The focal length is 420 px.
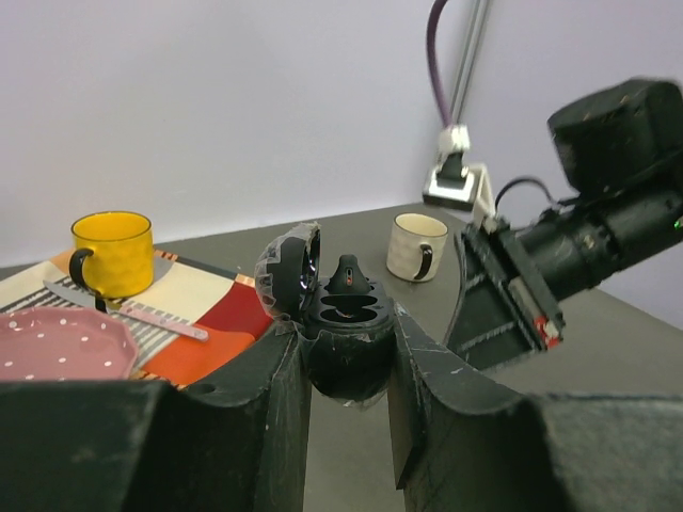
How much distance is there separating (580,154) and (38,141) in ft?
2.07

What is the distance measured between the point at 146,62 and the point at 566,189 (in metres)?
0.77

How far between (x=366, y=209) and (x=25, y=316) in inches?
26.98

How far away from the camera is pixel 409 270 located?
0.66 meters

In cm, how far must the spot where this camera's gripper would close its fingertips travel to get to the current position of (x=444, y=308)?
49.4

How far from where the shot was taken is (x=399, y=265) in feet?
2.19

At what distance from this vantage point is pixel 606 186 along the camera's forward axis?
0.27 metres

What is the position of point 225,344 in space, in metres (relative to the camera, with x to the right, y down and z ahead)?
(-0.138, 0.100, 0.475)

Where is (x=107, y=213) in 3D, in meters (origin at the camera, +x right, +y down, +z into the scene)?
(-0.315, -0.056, 0.544)

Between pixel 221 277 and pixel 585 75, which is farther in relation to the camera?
pixel 585 75

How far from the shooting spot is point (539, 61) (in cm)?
82.3

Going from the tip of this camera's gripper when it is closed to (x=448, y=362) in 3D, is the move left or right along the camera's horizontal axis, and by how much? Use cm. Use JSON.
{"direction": "right", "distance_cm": 2.0}

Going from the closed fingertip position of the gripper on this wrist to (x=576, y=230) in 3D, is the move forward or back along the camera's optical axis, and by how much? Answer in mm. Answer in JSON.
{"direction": "forward", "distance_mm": 133}

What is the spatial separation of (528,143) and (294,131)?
0.49m

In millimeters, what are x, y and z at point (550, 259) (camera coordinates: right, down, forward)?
(138, 2, 282)

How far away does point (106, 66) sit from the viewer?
55.4 centimetres

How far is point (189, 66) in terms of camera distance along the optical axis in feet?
2.02

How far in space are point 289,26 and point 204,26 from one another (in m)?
0.14

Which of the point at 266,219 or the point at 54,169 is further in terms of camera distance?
the point at 266,219

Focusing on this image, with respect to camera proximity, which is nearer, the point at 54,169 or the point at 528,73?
the point at 54,169

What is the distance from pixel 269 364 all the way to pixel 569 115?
0.871 feet

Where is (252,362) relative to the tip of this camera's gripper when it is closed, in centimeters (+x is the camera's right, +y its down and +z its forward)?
(-2.1, 0.3, -6.0)

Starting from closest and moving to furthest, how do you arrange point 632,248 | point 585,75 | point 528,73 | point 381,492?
point 381,492 < point 632,248 < point 585,75 < point 528,73

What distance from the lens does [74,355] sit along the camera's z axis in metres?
0.42

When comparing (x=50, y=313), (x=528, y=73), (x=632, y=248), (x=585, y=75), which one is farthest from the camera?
(x=528, y=73)

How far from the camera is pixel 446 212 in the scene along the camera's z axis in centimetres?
100.2

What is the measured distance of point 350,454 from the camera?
0.38 meters
